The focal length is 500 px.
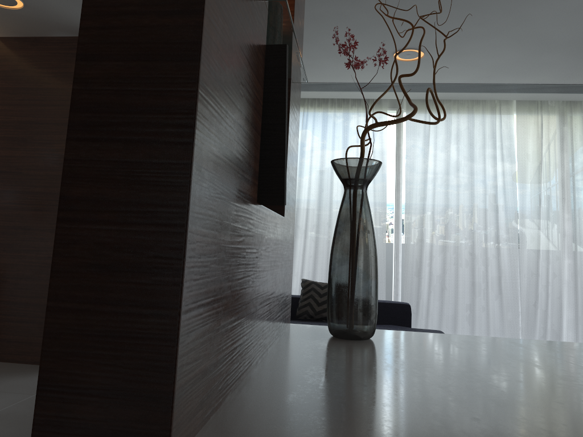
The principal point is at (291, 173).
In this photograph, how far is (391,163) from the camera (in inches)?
213

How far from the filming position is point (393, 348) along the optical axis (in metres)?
0.86

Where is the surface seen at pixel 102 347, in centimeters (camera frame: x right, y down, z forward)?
(-14, 13, 38)

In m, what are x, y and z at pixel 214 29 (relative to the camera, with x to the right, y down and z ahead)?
(-0.07, -0.13, 0.45)

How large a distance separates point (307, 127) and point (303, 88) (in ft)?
1.69

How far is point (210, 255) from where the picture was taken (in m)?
0.45

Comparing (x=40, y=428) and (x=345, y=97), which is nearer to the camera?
(x=40, y=428)

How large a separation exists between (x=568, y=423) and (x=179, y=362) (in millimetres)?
399

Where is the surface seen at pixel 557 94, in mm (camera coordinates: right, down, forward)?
(2596, -777, 4916)

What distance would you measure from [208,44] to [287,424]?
349 millimetres

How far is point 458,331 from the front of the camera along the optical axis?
194 inches

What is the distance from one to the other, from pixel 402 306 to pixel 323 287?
72 cm

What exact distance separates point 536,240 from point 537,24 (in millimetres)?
2330

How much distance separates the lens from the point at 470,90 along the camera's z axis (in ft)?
16.1

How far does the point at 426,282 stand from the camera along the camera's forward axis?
5051mm

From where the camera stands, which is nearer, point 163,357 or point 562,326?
point 163,357

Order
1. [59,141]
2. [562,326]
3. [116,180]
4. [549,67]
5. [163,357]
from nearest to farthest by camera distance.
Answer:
[163,357]
[116,180]
[59,141]
[549,67]
[562,326]

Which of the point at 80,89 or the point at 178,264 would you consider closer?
the point at 178,264

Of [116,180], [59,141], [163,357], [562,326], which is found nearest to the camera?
[163,357]

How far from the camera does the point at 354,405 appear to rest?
0.53 metres

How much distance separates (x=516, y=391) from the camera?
620 millimetres

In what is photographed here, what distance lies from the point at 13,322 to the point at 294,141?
3.62 m

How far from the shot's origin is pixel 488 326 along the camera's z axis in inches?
193
